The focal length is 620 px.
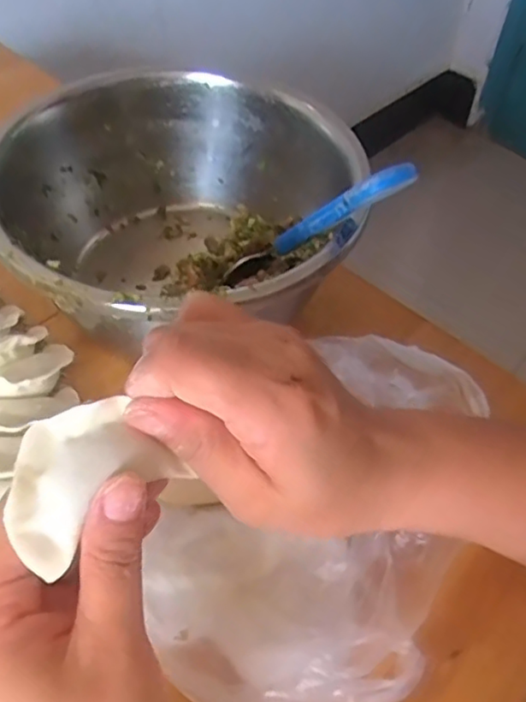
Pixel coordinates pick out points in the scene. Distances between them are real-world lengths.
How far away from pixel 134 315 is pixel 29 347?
3.91 inches

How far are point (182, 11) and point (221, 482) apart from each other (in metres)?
1.868

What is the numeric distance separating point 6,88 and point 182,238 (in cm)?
25.8

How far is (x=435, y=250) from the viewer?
5.890ft

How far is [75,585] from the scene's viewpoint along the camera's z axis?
192 mm

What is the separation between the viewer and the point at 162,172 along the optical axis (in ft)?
1.517

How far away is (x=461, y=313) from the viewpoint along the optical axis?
6.122 feet

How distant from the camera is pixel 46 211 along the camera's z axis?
409 mm

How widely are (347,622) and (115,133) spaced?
34.1 cm

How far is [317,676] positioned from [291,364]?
12.7 cm

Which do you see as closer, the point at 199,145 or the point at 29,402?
the point at 29,402

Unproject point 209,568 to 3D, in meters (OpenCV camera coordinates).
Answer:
(-0.025, 0.104, 0.295)

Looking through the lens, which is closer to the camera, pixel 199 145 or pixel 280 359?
pixel 280 359

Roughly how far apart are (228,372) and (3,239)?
0.589 feet

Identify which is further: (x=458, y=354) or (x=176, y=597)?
(x=458, y=354)

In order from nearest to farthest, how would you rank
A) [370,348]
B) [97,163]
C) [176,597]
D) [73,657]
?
[73,657] < [176,597] < [370,348] < [97,163]

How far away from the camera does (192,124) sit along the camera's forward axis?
1.452 ft

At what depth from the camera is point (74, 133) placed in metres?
0.411

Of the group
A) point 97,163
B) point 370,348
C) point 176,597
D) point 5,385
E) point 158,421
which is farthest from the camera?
point 97,163

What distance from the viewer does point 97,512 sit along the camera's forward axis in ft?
0.627

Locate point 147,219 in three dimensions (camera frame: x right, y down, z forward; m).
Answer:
(-0.086, -0.098, 0.469)

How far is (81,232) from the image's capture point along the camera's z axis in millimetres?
438

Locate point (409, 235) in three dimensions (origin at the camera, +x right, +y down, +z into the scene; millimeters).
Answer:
(428, -335, 1797)
